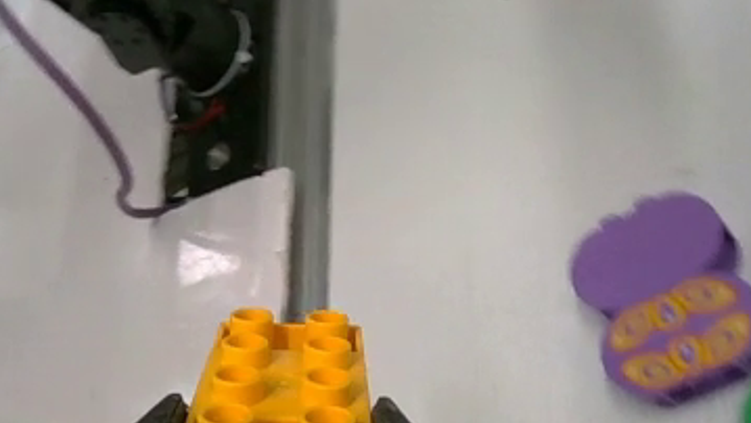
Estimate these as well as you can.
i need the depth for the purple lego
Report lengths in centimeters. 31.5
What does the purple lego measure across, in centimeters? 6.1
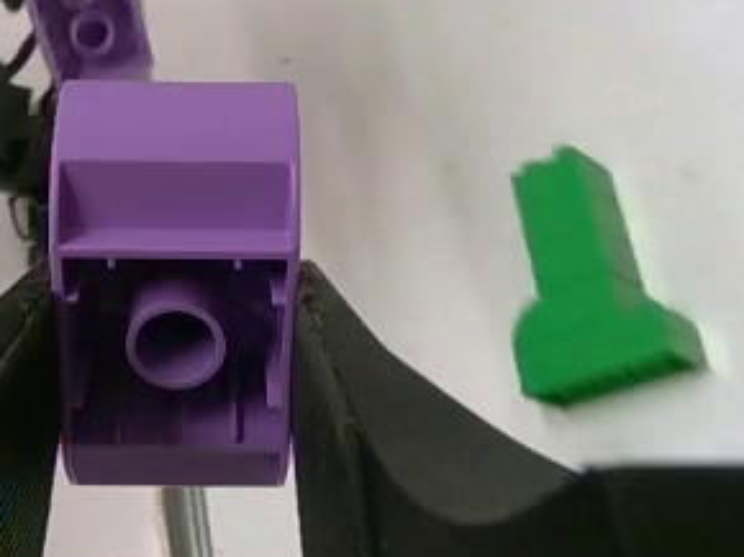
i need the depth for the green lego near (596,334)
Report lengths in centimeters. 38.9
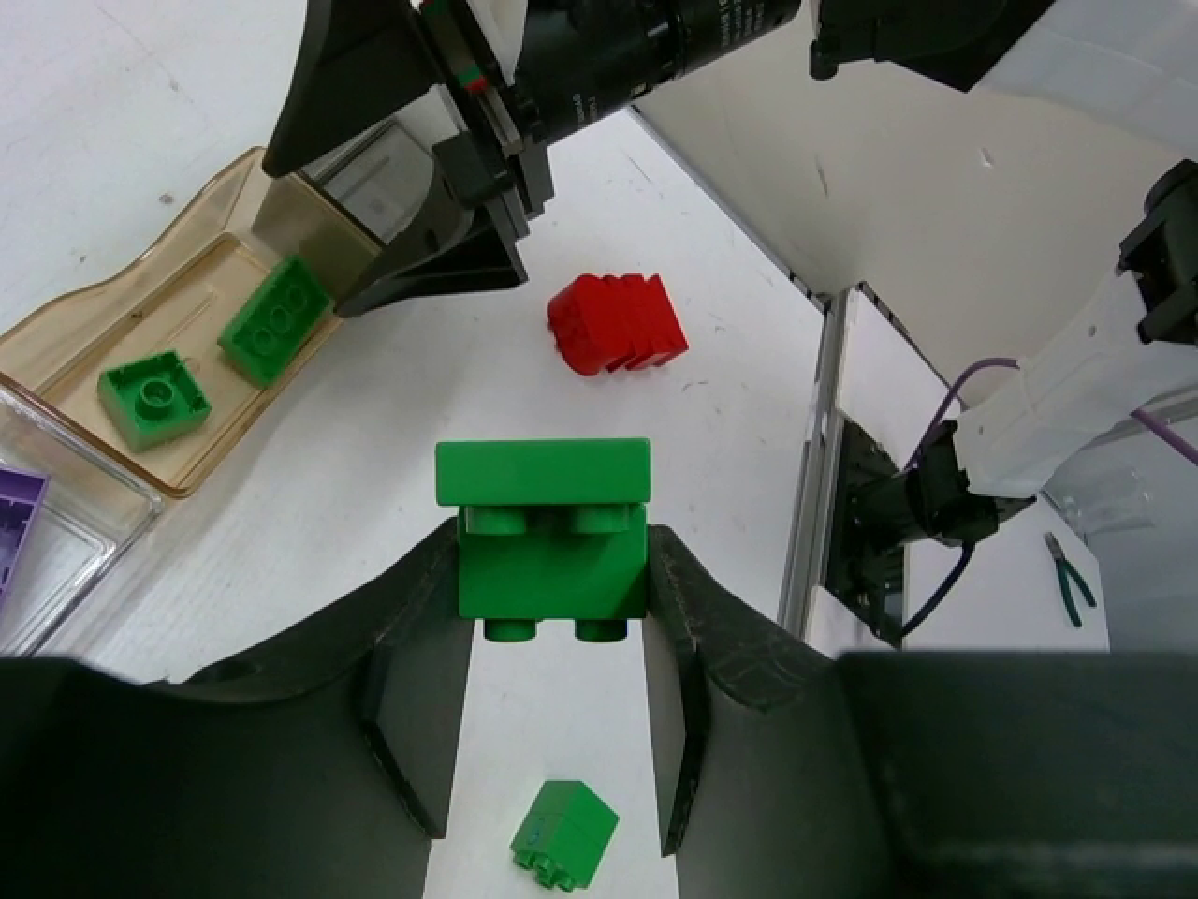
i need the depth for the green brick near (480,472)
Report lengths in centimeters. 10.9
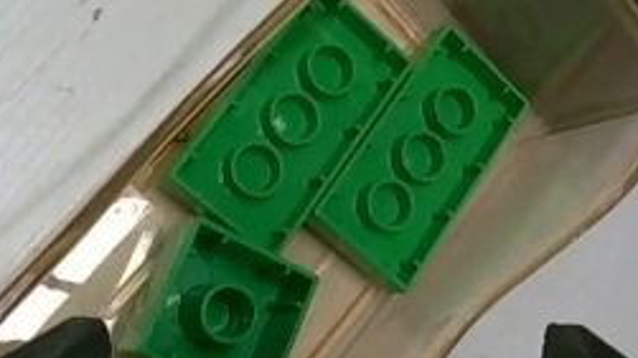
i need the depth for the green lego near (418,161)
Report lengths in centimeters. 25.7
